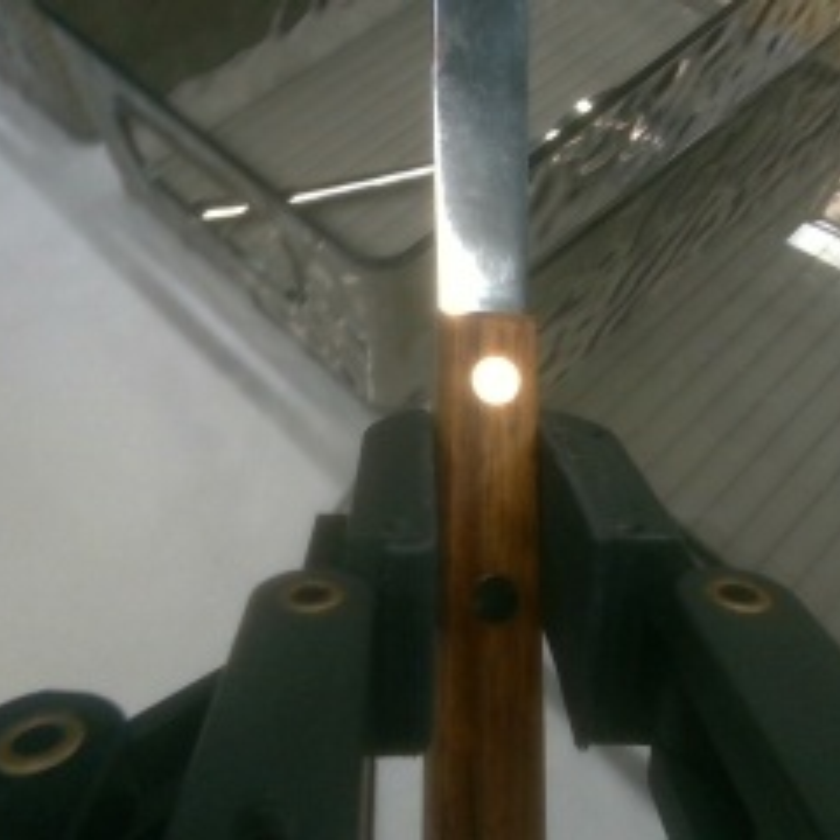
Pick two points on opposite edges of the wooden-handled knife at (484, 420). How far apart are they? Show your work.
Physical size ≈ 1.1 cm
Edge pixels: (439, 420), (537, 420)
Apparent size = 537 − 439 = 98 px
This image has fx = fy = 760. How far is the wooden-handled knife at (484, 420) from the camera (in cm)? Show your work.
Distance from the camera = focal length × physical size / apparent size = 760 × 1.1 / 98 = 8.5 cm
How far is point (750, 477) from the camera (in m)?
0.227
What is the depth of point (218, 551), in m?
0.219
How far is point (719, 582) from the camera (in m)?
0.070
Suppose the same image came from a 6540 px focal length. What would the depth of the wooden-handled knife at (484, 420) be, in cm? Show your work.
Distance from the camera = focal length × physical size / apparent size = 6540 × 1.1 / 98 = 73.4 cm
